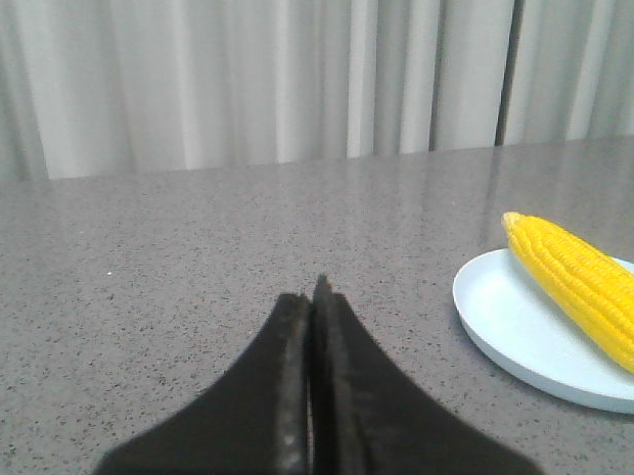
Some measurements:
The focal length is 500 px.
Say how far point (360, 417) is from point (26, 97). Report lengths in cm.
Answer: 72
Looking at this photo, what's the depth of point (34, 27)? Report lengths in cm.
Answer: 60
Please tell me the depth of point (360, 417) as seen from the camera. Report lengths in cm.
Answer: 7
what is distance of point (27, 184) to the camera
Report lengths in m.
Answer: 0.67
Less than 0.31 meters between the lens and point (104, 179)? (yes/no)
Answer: no
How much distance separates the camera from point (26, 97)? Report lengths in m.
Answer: 0.65
